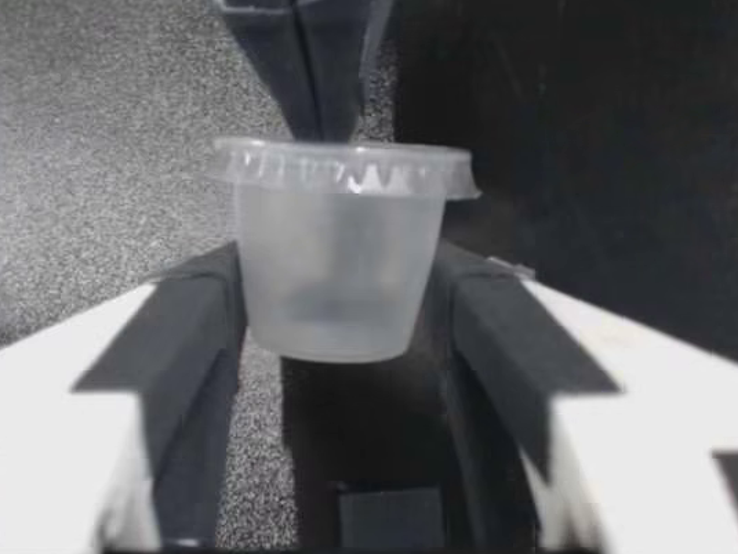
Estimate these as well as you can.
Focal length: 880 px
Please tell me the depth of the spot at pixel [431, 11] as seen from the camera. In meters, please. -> The spot at pixel [431, 11] sits about 0.167 meters away.
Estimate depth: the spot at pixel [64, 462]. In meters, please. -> The spot at pixel [64, 462] sits about 0.060 meters away.
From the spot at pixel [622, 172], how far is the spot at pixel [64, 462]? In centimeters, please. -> It comes to 11.2 centimeters.
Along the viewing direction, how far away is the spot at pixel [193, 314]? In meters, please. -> Its depth is about 0.089 meters.
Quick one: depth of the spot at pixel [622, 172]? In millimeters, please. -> Around 147 millimeters.
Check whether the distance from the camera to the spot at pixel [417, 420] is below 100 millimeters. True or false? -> false
